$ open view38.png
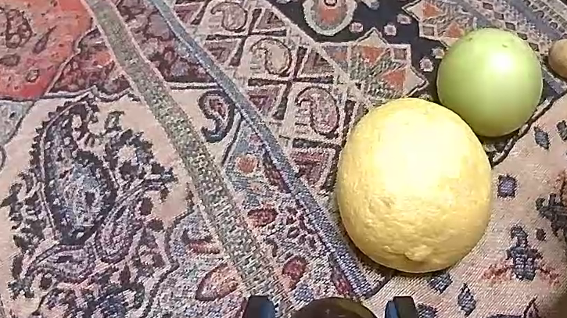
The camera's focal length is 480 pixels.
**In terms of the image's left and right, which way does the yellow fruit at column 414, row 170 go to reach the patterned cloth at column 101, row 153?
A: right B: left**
B: left

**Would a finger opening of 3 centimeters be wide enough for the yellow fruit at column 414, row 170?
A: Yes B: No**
B: No

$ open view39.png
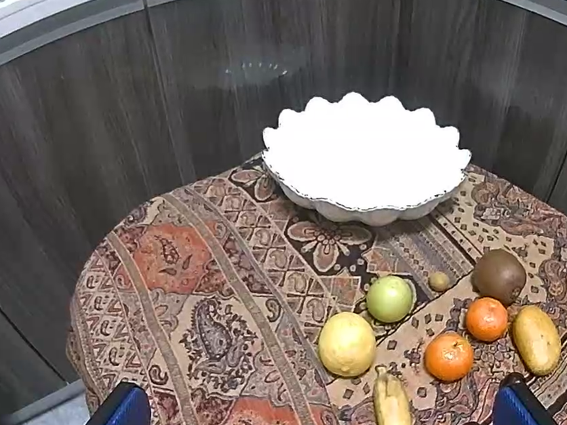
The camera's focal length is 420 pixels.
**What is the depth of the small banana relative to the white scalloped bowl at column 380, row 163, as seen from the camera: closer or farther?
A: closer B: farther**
A: closer

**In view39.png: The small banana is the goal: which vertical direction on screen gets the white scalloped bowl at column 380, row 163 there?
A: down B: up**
A: down

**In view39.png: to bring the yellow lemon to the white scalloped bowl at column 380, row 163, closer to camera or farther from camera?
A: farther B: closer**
A: farther

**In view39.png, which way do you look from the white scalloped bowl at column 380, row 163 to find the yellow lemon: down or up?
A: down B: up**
A: down

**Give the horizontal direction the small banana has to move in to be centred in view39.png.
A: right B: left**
B: left

